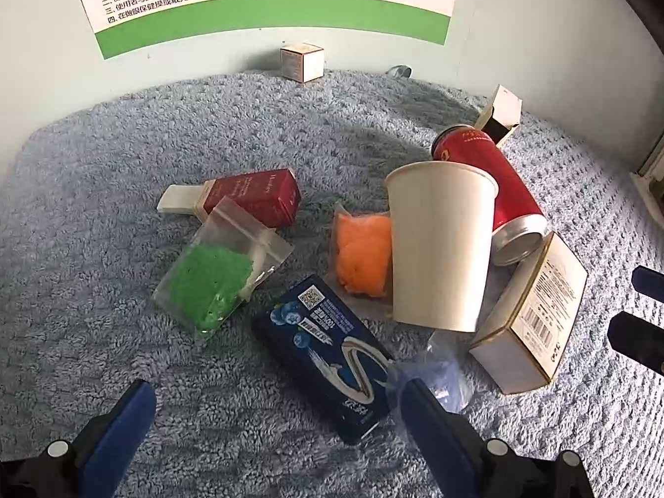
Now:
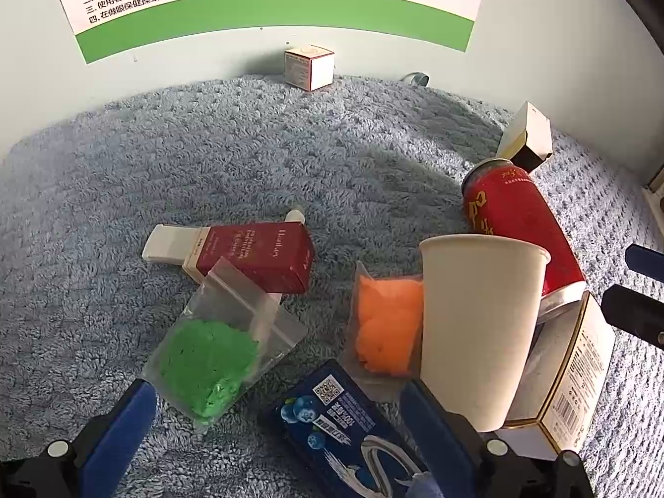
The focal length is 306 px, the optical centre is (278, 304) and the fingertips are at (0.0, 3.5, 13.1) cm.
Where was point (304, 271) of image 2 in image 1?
[291, 206]
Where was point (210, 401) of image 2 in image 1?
[210, 310]
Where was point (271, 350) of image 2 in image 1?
[264, 268]
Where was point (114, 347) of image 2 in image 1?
[128, 280]
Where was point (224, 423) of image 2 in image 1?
[221, 336]
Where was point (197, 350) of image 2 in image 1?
[202, 267]
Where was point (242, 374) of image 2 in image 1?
[238, 286]
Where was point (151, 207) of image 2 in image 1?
[165, 173]
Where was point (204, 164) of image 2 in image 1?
[210, 140]
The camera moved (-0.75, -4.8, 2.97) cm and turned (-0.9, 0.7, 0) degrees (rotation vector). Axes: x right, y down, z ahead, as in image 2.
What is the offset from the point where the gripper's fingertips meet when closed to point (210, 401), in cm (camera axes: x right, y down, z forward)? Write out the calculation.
In image 1: (210, 310)
Lens distortion: small
With the camera's turn undone = (210, 310) rotated by (0.9, -0.7, 0) degrees = (206, 305)
Disparity in y = 305 - 401 = -96 px
Pixels from centre = 305 - 304 = 1 px
Depth = (focal length * move down - pixels from centre * move ahead) / disparity = (306 * (-4.8) - 1 * 2.97) / (-96) = (-1468.8 - 2.97) / (-96) = -1471.77 / (-96) = 15.3 cm
Right of the camera ~ -3.6 cm
Down from the camera ~ 5.1 cm
Offset = (right, down, depth) - fingertips = (-3.6, 5.1, 15.3) - (0.0, 3.5, 13.1) = (-3.6, 1.6, 2.2) cm
Between the fingers? no
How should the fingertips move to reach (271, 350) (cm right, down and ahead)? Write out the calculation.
In image 1: (264, 268)
Lens distortion: small
With the camera's turn undone = (264, 268) rotated by (0.9, -0.7, 0) degrees = (260, 263)
Disparity in y = 263 - 350 = -87 px
Pixels from centre = 263 - 304 = -41 px
Depth = (focal length * move down - pixels from centre * move ahead) / disparity = (306 * (-4.8) - (-41) * 2.97) / (-87) = (-1468.8 - (-121.77)) / (-87) = -1347.03 / (-87) = 15.5 cm
Right of the camera = (x - centre x) * depth / focal length = (271 - 278) * 15.5 / 306 = -0.4 cm
Down from the camera = (y - centre y) * depth / focal length = (350 - 304) * 15.5 / 306 = 2.3 cm
Offset = (right, down, depth) - fingertips = (-0.4, 2.3, 15.5) - (0.0, 3.5, 13.1) = (-0.4, -1.2, 2.4) cm
Between the fingers? no
